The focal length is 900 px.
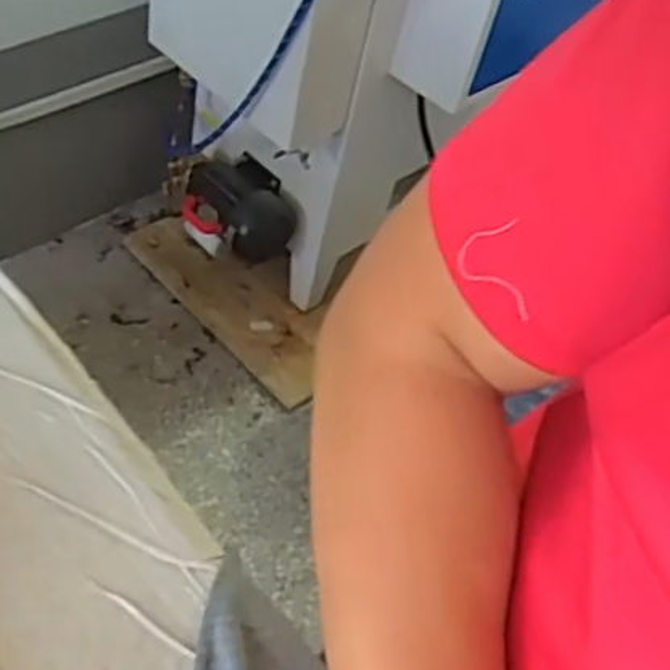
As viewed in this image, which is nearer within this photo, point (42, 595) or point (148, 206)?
point (42, 595)

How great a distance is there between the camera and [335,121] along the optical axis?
1327mm

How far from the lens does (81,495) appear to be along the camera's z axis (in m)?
0.577

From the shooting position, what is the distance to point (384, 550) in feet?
1.116

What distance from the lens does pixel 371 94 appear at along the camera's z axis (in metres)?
1.337

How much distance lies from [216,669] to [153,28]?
94.8 cm

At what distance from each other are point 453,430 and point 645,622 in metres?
0.086

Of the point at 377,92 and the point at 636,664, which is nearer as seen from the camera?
the point at 636,664

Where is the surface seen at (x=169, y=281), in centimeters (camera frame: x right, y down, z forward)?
(-30.6, -9.9, 163.9)

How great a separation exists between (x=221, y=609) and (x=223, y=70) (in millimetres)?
943

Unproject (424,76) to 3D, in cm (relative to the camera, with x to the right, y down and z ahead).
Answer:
(12.1, -36.3, 128.7)

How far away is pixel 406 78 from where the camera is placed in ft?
4.329

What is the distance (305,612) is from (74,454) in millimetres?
862

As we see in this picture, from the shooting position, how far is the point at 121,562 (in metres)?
0.552

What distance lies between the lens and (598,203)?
0.296 m

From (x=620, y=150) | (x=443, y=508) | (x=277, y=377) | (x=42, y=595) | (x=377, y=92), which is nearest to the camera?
(x=620, y=150)

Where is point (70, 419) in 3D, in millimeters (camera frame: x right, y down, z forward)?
(-183, 58, 606)

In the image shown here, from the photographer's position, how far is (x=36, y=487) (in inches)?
22.56

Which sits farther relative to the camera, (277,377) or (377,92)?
(277,377)

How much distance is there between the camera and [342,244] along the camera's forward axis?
5.167ft

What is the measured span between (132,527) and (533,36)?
989 mm

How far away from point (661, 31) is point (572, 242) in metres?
0.067

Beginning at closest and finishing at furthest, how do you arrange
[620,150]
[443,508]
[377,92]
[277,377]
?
[620,150] → [443,508] → [377,92] → [277,377]
